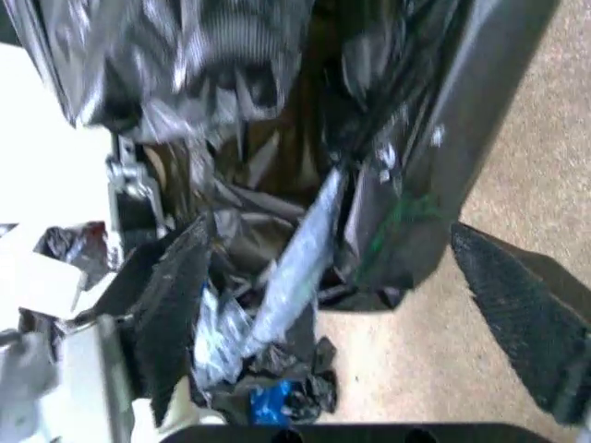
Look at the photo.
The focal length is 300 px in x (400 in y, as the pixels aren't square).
(1) I'm trying to tell which is farther from the camera, the point at x=567, y=177 or the point at x=128, y=164.
Solution: the point at x=567, y=177
(2) What's nearer the camera in this picture, the point at x=435, y=289 or the point at x=526, y=131?
Solution: the point at x=526, y=131
(3) Under 60 cm from the camera, the point at x=574, y=198?
Solution: yes
(4) Give the depth of the point at x=514, y=136 relative to the camera. (in centimeters) Roughly is fine.
Solution: around 38 cm
(5) If I'm looking through this camera, how far away is the point at x=490, y=370 (centimeters)? Roughly is fine.
Solution: around 41 cm
(6) How far apart are the point at x=514, y=136 and the point at x=490, y=370 in real space, point to point (centimeters)? Roughly is fine.
Solution: around 24 cm
